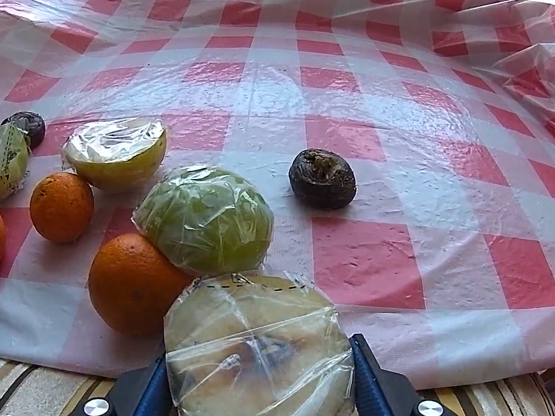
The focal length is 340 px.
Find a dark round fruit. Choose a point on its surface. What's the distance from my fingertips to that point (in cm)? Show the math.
Where the fingertips would meet: at (267, 351), depth ≈ 12.9 cm
Dark round fruit: at (322, 177), depth ≈ 17.6 cm
Forward = object depth - fingertip depth = 17.6 - 12.9 = 4.7 cm
Right of the fingertips ≈ 3.0 cm
Down from the fingertips ≈ -7.9 cm
Distance = √(forward² + right² + down²) = √(4.7² + 3.0² + (-7.9)²) = 9.7 cm
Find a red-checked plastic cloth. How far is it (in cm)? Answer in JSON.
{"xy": [490, 127], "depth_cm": 27.5}
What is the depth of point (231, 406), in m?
0.090
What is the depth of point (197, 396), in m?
0.091
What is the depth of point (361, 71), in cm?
31.9
